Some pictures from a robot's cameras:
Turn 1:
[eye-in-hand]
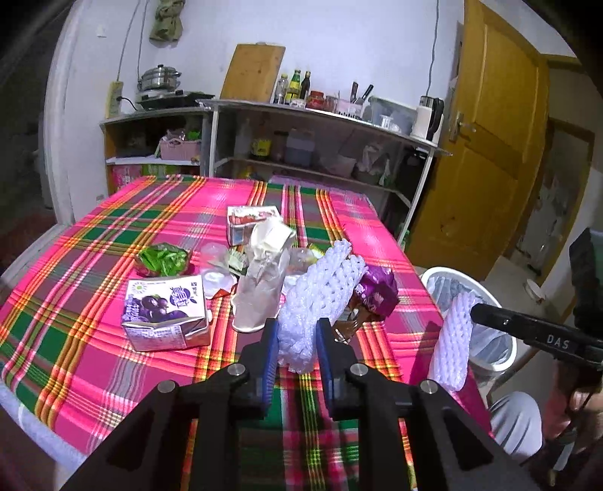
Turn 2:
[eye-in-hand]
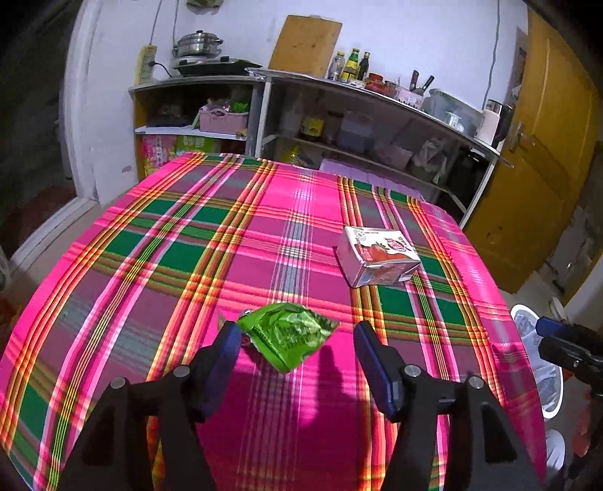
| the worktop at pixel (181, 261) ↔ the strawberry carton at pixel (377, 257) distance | 18.1 cm |
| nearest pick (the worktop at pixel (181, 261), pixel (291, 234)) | The worktop at pixel (181, 261) |
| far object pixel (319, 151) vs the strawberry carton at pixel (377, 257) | Pixel (319, 151) |
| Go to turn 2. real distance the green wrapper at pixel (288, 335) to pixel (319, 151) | 121.6 cm |
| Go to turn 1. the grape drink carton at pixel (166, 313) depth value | 15.5 cm |
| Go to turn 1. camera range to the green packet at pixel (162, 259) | 21.7 cm |
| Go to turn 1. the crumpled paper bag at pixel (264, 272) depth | 16.5 cm |
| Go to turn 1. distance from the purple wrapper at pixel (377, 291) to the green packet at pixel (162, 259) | 22.1 cm |
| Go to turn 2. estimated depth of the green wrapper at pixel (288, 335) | 13.2 cm |
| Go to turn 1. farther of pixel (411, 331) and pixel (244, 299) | Pixel (411, 331) |
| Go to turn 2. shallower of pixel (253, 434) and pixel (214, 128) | Pixel (253, 434) |
